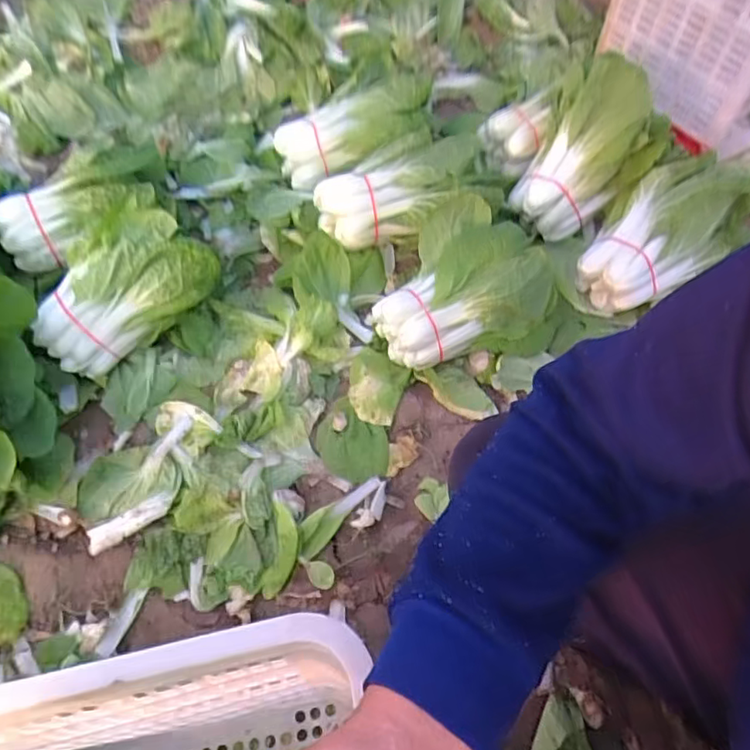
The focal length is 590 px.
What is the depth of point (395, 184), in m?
0.879
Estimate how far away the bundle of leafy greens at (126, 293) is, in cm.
81.7
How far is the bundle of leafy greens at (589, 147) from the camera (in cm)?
92.8
